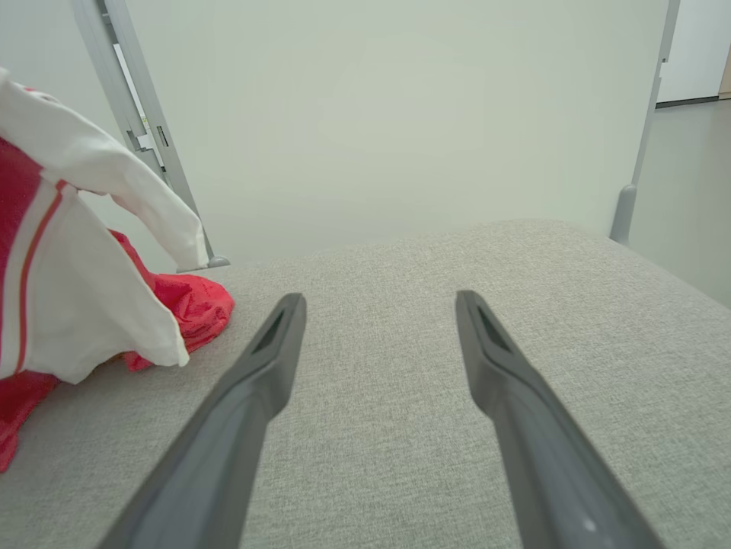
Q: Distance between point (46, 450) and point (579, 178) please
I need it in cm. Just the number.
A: 94.9
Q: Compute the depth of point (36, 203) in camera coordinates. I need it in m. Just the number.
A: 0.202
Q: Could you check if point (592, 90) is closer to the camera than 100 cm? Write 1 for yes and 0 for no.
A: 1
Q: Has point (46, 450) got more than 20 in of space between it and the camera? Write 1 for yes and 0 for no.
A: 0
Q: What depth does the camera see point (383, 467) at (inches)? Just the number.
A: 8.0
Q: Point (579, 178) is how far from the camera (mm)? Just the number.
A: 819
